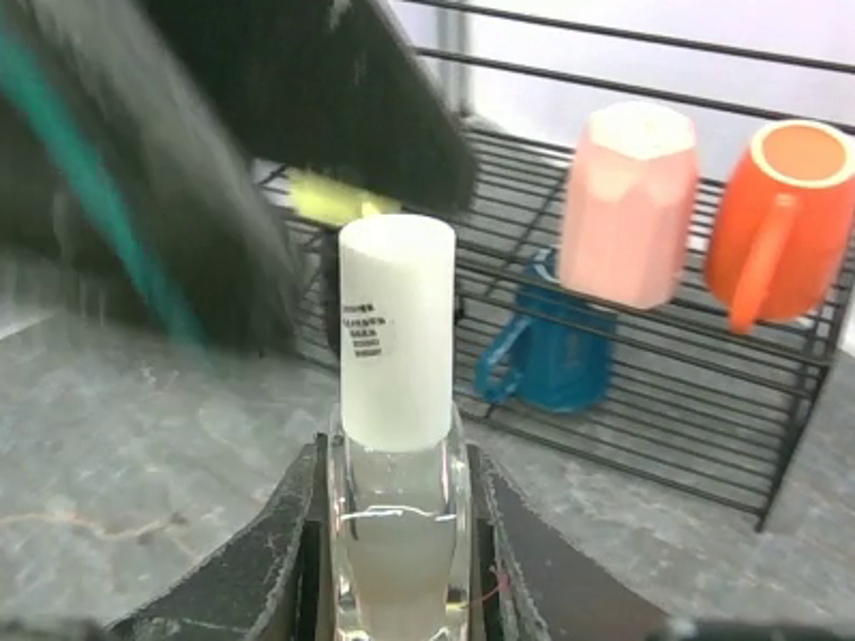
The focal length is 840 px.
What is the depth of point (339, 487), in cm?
12.1
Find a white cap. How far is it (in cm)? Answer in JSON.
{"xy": [395, 331], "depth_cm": 11.0}
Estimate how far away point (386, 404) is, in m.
0.115
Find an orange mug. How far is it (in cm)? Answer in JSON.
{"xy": [781, 217], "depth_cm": 46.2}
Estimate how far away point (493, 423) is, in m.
0.655
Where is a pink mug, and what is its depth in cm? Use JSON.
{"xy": [635, 202], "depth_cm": 48.4}
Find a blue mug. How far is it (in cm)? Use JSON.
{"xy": [549, 354], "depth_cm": 61.3}
